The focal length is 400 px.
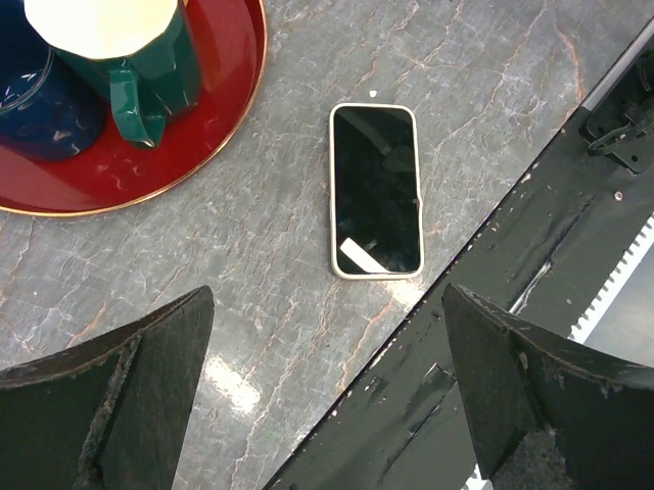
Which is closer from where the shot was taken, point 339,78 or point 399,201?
point 399,201

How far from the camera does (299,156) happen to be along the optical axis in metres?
0.343

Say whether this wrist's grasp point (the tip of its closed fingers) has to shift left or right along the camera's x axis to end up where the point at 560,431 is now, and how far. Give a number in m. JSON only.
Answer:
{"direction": "right", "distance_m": 0.044}

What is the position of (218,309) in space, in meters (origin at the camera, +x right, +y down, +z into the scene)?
(-0.090, 0.050, 0.315)

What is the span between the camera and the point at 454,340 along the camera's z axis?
137 millimetres

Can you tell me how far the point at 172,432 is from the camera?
11.1cm

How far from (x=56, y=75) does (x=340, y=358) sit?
0.901 feet

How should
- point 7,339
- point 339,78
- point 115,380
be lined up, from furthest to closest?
point 339,78
point 7,339
point 115,380

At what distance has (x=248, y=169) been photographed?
0.336 meters

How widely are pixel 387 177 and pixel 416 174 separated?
0.99 inches

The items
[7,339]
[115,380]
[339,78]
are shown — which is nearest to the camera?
[115,380]

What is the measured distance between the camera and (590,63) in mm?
390

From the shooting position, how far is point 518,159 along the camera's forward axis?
36.3cm

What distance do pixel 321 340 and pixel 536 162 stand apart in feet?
0.828

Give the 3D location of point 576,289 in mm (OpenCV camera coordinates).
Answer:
(211, 37, 344)

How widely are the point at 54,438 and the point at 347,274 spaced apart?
10.25 inches

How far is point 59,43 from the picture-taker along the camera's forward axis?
218mm

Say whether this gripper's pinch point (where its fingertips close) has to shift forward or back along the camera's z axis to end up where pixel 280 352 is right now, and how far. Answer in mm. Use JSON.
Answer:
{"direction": "forward", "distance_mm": 165}

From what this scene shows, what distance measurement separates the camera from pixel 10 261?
1.000 ft

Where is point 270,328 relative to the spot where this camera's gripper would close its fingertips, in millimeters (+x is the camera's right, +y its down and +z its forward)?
(-48, 46, 167)

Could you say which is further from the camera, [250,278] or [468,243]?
[468,243]

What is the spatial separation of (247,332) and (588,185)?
329 mm

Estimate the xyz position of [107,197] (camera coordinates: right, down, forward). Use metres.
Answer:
(-0.179, -0.039, 0.316)

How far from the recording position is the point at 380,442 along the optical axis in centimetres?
30.8

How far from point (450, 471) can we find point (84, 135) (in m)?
0.384

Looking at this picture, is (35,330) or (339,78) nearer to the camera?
(35,330)

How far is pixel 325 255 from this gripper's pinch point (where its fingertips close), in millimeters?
182
